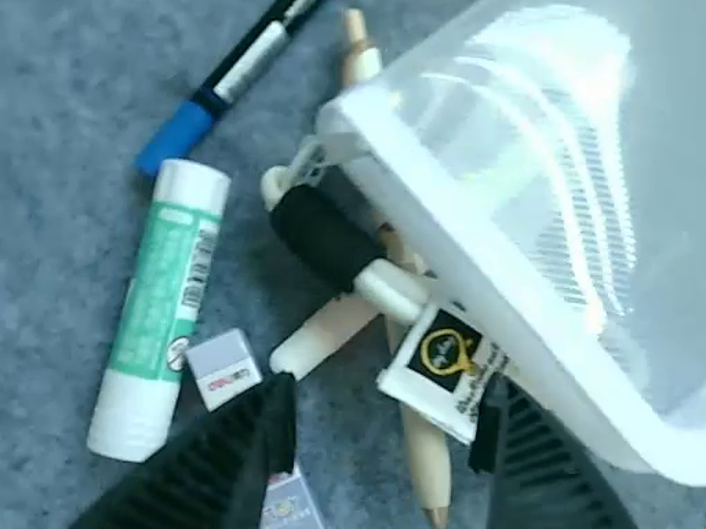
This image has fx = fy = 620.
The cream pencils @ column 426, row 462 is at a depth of 16.4 cm.
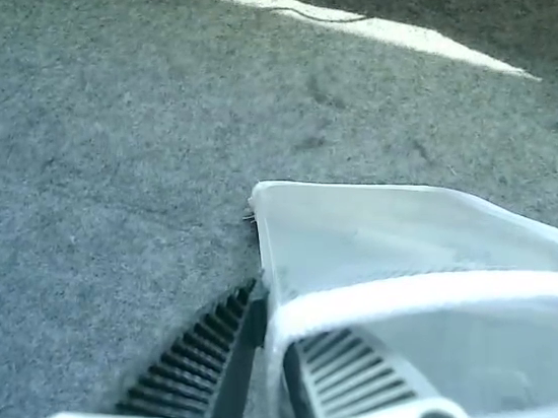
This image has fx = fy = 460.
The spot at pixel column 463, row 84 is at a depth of 34.4 cm.
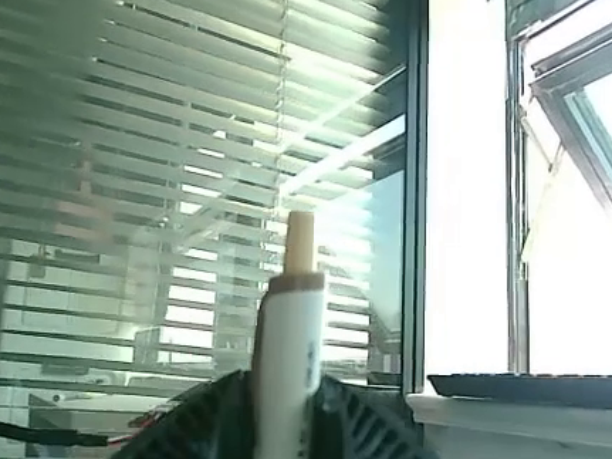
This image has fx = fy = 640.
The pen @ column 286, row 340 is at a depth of 11.6 cm.
